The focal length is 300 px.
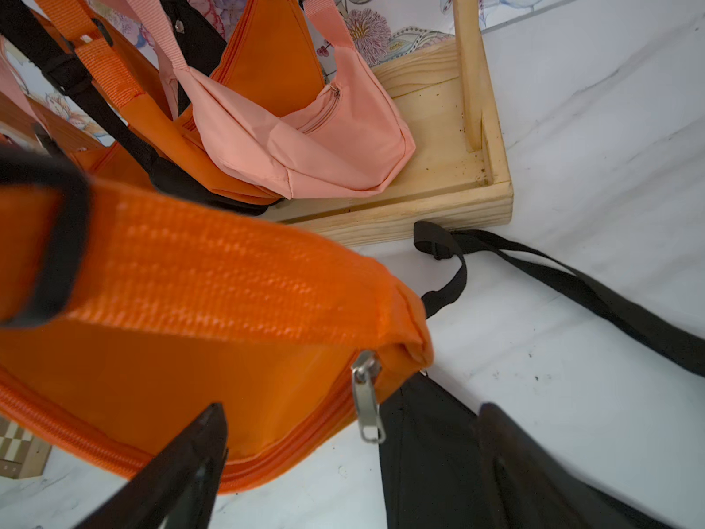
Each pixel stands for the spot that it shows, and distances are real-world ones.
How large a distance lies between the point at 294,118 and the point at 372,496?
1.288 ft

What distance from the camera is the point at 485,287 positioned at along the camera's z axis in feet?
1.009

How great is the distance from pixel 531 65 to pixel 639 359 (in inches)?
13.38

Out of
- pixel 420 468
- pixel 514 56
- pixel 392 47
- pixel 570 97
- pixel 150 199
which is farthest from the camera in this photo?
pixel 392 47

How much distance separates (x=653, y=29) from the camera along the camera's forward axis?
0.335 m

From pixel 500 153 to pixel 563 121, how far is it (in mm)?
114

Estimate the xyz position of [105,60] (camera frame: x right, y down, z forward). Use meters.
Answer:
(-0.187, -0.144, 0.218)

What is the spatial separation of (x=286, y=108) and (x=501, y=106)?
27.8 centimetres

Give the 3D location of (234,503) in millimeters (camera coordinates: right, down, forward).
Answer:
(-127, 240, 327)

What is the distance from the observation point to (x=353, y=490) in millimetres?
288

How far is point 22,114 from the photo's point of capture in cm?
29.7

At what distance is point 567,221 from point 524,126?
0.417 feet

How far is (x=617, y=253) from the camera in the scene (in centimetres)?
27.5

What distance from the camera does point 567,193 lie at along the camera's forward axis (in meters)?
0.309

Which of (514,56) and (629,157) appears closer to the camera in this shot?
(629,157)

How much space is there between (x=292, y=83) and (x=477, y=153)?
0.248m

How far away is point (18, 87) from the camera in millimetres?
246

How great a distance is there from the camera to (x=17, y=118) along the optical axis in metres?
0.295

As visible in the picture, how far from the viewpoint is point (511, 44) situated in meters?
0.404

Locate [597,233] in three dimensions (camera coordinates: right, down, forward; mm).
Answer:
(235, -28, 287)

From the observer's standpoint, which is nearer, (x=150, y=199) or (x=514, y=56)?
(x=150, y=199)

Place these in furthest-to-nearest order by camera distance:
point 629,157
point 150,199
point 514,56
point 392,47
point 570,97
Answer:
point 392,47 → point 514,56 → point 570,97 → point 629,157 → point 150,199

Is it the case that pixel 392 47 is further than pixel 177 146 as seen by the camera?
Yes
